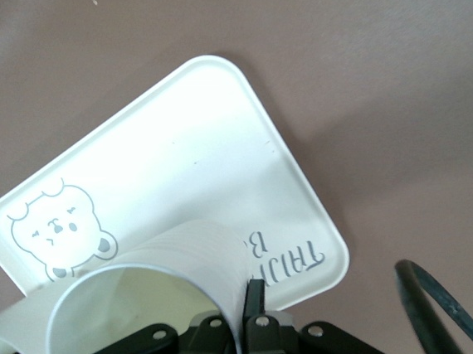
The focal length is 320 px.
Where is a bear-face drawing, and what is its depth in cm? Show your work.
Pixel: (60, 230)
Opposite edges: (39, 196), (79, 265)
Span in pixels = √((79 - 39)² + (265 - 196)²) = 80 px
Real span ≈ 7.7 cm
Depth = focal length × real span / span in pixels = 320 × 7.7 / 80 = 30.8 cm
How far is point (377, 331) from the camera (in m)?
0.296
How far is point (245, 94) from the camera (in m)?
0.253
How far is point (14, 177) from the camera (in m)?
0.305
